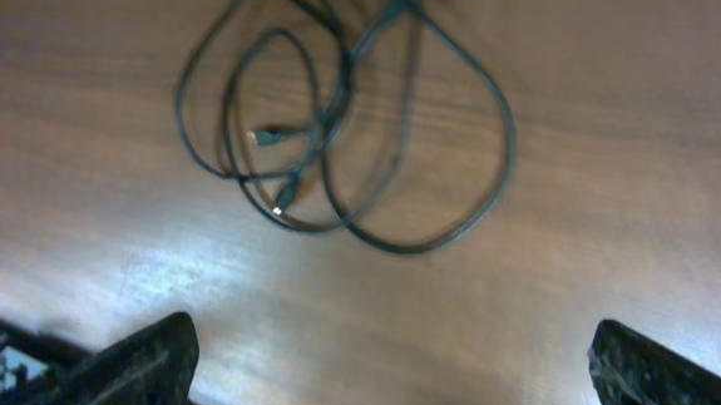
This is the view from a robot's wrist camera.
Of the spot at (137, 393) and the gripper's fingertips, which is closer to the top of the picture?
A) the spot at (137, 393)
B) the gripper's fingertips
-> B
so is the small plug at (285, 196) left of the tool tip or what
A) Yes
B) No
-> A
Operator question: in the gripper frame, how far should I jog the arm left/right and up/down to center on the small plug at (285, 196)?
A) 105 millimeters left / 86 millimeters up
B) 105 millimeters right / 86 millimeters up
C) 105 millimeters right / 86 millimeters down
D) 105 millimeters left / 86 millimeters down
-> D
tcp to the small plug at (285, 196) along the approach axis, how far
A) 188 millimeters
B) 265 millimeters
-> B
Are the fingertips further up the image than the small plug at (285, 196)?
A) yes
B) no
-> B
